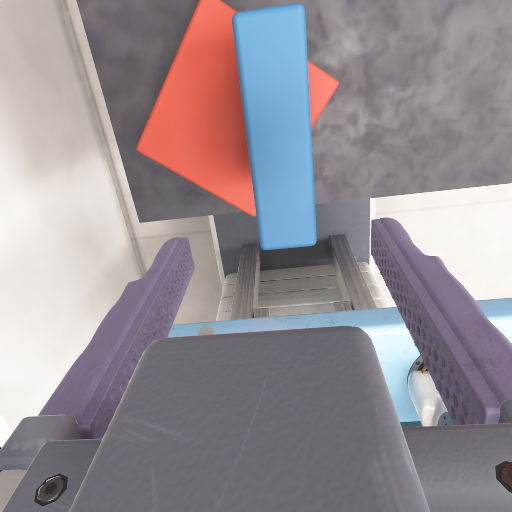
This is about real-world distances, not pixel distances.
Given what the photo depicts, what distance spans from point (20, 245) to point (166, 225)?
25.46 inches

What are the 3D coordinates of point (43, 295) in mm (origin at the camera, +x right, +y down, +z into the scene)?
(-560, 104, 978)

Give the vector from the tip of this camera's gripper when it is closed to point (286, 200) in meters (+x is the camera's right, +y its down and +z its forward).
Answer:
(0.015, -0.041, 0.137)

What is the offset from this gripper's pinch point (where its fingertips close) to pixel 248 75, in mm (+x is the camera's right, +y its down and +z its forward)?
(-16, -124, 96)

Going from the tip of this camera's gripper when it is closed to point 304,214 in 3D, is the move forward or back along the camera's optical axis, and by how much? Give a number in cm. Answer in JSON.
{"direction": "forward", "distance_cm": 14.2}

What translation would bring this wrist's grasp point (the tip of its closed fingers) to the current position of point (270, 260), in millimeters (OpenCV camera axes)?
(41, 21, 1151)

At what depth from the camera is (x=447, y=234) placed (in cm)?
148.5

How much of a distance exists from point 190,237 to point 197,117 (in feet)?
3.450

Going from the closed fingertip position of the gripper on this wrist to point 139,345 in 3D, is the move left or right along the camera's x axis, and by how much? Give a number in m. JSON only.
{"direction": "left", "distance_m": 0.044}

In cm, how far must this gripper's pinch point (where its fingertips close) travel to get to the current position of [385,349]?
34.8

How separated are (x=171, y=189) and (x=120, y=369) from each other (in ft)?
1.799

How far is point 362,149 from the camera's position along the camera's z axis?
0.575 metres

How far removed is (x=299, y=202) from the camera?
305 millimetres

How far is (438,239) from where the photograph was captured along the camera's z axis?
149.6cm

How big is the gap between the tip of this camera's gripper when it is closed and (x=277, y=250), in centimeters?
113.4

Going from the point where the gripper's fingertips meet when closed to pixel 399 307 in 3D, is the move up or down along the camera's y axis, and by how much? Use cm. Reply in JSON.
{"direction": "down", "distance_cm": 2.2}

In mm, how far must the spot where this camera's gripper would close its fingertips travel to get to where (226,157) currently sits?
389

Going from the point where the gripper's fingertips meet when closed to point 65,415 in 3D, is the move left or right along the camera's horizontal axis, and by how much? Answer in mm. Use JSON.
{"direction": "left", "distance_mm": 51}

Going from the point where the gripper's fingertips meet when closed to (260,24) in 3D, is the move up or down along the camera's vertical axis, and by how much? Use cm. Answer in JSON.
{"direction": "up", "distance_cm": 15.1}

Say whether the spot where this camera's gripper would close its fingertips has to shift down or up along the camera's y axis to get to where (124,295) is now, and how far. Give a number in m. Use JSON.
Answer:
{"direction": "down", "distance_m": 0.019}
